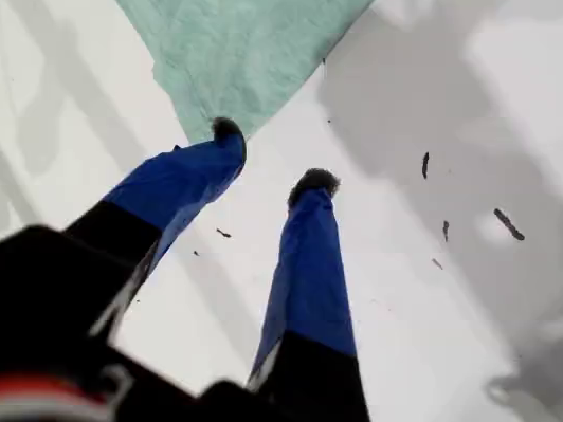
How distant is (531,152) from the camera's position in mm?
190

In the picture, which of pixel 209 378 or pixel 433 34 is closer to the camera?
pixel 433 34

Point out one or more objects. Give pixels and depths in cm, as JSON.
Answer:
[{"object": "t-shirt", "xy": [241, 39], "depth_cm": 24.7}]

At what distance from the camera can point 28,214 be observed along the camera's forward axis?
44.7cm

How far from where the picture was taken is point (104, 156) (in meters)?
0.355

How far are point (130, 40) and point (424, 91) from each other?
0.175 metres

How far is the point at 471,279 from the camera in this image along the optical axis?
0.224 metres

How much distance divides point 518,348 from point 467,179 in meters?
0.077

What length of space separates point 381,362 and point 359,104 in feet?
0.446

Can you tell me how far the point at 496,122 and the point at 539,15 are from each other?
38 millimetres

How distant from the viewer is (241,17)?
0.240 meters

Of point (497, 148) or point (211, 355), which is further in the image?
point (211, 355)

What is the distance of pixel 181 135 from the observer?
30.2 centimetres

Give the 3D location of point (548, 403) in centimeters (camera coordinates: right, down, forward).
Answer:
(11.4, 8.3, 22.1)

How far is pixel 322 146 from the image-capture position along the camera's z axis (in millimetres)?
247

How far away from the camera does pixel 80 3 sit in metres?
0.312

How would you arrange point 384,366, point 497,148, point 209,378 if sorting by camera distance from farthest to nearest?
1. point 209,378
2. point 384,366
3. point 497,148

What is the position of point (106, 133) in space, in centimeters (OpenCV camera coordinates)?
(-11.5, -5.1, 34.5)
